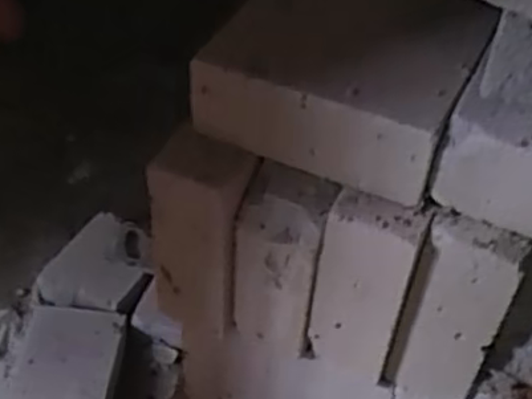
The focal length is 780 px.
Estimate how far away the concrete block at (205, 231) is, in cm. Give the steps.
Endpoints: (221, 141), (186, 338)
Real size ≈ 17.9 cm
Size in pixels = √((221 − 186)² + (338 − 141)²) = 200 px
Depth = focal length × real size / size in pixels = 780 × 17.9 / 200 = 69.8 cm
